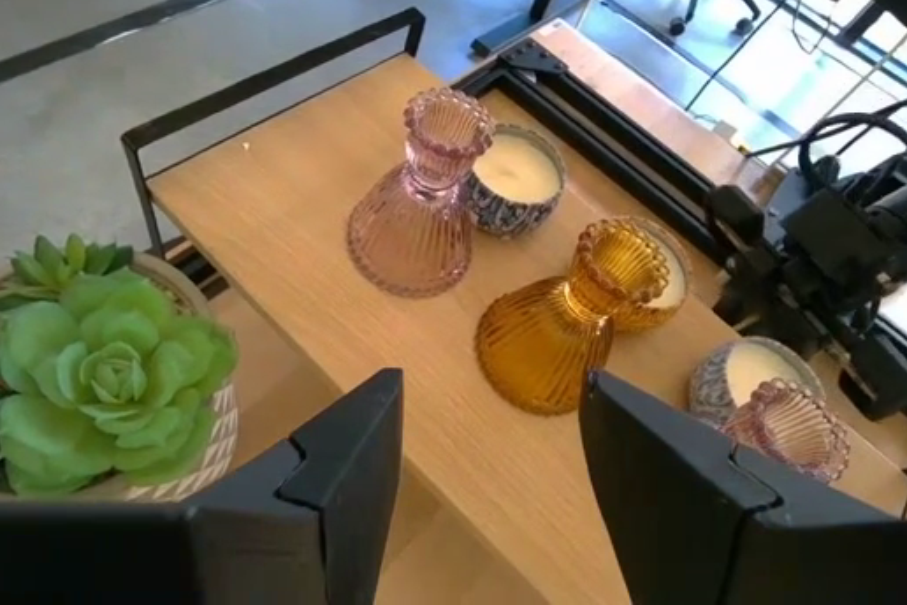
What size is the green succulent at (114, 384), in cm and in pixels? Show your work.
True size ≈ 8.7 cm
Edge pixels: (105, 276), (123, 474)
Apparent size = √((123 - 105)² + (474 - 276)²) = 199 px
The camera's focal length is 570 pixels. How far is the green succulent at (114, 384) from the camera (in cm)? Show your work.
Depth = focal length · true size / apparent size = 570 · 8.7 / 199 = 24.9 cm
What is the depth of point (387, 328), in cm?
28.6
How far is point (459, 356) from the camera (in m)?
0.289
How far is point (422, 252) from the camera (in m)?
0.287
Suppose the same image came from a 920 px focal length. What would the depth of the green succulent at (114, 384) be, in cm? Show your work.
Depth = focal length · true size / apparent size = 920 · 8.7 / 199 = 40.2 cm
